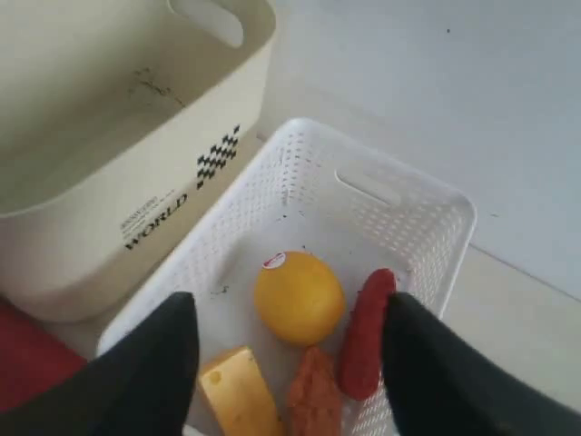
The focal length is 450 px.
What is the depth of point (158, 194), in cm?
26.9
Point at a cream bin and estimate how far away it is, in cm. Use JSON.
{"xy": [109, 136], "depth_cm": 40.2}
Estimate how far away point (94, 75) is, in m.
0.397
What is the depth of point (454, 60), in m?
0.287
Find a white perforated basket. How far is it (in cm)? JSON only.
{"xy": [408, 209], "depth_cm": 32.8}
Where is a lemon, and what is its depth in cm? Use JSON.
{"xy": [298, 297], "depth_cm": 27.7}
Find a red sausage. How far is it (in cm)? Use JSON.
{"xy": [366, 331], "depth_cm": 28.7}
